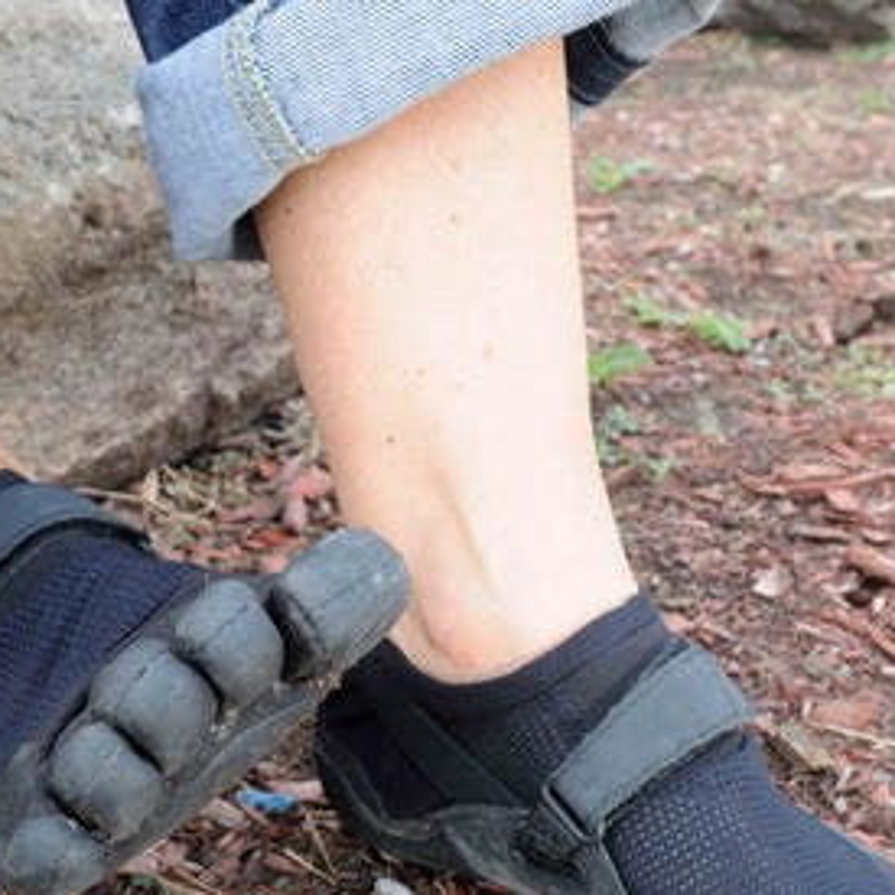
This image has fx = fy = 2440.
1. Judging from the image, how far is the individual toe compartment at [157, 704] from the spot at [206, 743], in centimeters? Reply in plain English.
About 1.9 centimeters apart.
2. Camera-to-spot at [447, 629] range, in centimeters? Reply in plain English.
Looks like 71.6 centimeters.
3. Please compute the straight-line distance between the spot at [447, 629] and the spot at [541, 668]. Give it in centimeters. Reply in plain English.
Just about 3.2 centimeters.
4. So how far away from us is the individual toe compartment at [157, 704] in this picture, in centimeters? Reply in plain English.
It's roughly 64.5 centimeters from the lens.
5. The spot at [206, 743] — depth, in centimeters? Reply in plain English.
I'd say 65.5 centimeters.
